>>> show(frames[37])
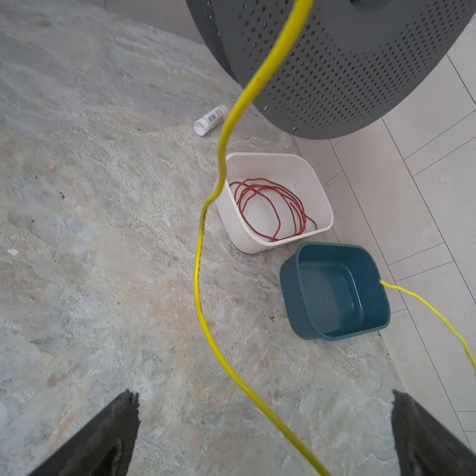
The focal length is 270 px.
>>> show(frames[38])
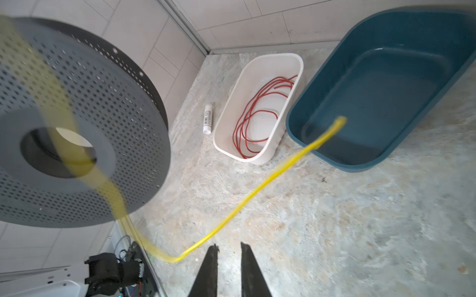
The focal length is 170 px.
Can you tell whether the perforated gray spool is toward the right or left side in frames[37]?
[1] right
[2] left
[1]
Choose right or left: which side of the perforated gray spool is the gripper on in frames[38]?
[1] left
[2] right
[2]
